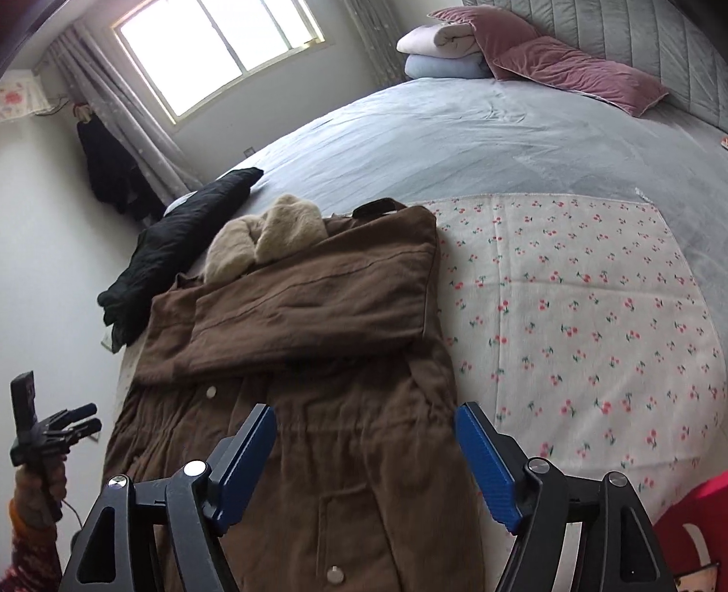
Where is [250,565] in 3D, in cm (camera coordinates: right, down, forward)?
(-11.1, 24.9, 17.9)

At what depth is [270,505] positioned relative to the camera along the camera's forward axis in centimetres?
22.3

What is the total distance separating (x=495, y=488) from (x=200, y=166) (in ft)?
7.98

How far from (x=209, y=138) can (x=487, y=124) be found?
6.536 ft

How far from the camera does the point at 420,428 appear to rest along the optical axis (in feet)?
0.74

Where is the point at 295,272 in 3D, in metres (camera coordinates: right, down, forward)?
(-0.092, -0.032, 0.397)

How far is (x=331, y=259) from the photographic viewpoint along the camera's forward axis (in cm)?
39.1

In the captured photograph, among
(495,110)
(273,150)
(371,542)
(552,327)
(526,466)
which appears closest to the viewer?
(526,466)

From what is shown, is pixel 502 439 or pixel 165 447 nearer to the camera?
pixel 502 439

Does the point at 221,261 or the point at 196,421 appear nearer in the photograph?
the point at 196,421

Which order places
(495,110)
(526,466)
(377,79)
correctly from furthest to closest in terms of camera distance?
(377,79) → (495,110) → (526,466)

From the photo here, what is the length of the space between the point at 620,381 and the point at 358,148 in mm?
800

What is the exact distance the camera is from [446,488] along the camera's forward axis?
0.614 feet

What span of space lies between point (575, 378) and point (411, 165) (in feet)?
1.71

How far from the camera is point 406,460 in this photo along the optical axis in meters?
0.21

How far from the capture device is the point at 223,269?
1.538 ft

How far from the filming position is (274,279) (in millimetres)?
413

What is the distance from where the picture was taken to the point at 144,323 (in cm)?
53.6

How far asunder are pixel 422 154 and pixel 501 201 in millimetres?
279

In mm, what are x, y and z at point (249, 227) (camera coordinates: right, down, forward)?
(-211, -130, 518)

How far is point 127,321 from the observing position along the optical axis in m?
0.51

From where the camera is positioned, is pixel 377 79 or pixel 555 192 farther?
pixel 377 79

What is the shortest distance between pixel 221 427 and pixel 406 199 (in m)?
0.45
